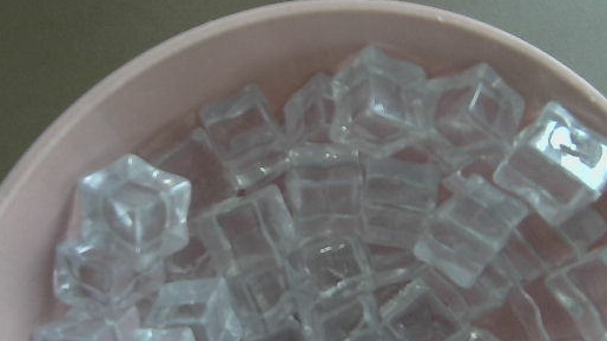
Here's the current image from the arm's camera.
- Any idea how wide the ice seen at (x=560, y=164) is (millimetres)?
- It's about 26 mm across.
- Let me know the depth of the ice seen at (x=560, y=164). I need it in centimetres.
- Depth: 15.2 cm.
